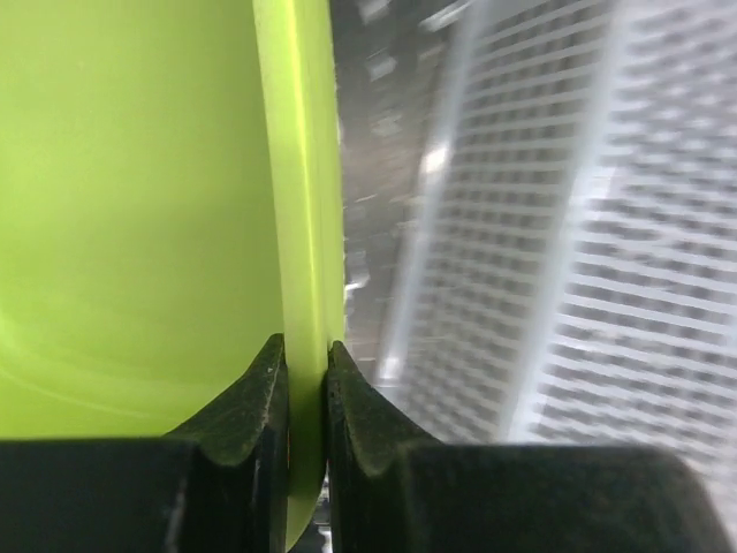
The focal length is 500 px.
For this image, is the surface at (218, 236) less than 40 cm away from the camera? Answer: yes
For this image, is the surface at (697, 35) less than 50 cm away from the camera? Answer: yes
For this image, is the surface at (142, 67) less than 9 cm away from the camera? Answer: no
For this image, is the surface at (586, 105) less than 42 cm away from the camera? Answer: yes
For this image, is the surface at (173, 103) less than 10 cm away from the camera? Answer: no
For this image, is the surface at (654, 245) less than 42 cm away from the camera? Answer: yes
